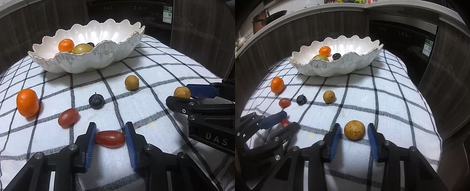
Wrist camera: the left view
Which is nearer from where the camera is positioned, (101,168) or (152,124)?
(101,168)

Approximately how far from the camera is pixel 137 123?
0.135 meters

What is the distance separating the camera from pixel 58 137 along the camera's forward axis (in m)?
0.123

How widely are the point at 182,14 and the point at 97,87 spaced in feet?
1.621

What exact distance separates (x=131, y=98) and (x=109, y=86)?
43 millimetres

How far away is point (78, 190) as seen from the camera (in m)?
0.078

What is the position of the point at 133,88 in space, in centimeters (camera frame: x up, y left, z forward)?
(1.0, -2.3, 17.2)

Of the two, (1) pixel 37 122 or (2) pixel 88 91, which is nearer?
(1) pixel 37 122

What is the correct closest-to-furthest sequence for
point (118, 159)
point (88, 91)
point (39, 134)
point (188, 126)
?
point (188, 126) → point (118, 159) → point (39, 134) → point (88, 91)

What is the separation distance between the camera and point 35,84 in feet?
0.686

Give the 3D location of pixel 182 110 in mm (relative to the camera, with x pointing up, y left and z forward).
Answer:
(-16, -72, 114)

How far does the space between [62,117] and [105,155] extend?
68 millimetres

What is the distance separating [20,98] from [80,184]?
0.139m

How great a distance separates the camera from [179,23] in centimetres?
39.1

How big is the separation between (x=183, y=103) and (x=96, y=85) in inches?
5.46

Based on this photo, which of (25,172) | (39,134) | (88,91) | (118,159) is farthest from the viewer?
(88,91)

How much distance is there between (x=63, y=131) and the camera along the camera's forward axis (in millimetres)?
129

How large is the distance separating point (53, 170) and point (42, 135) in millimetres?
83

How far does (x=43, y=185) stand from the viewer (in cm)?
4.2

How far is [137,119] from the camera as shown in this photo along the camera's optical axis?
0.454ft

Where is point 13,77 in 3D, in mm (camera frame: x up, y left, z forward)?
(53, 307, 238)

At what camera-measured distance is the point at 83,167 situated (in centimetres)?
6.0

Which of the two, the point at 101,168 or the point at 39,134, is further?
the point at 39,134
